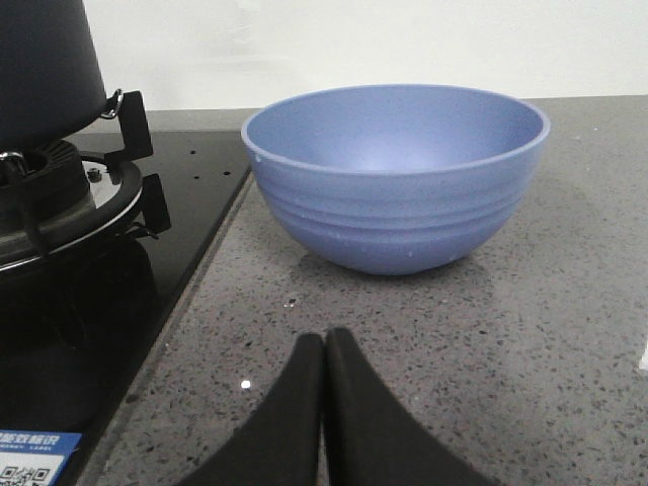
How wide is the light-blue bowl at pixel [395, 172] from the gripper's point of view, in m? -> The light-blue bowl at pixel [395, 172]: about 0.121 meters.
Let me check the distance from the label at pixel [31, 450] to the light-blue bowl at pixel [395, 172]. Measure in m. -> Around 0.159 meters.
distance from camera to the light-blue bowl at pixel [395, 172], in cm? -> Looks like 19.2 centimeters.
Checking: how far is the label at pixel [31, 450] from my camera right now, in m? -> Depth: 0.166 meters.
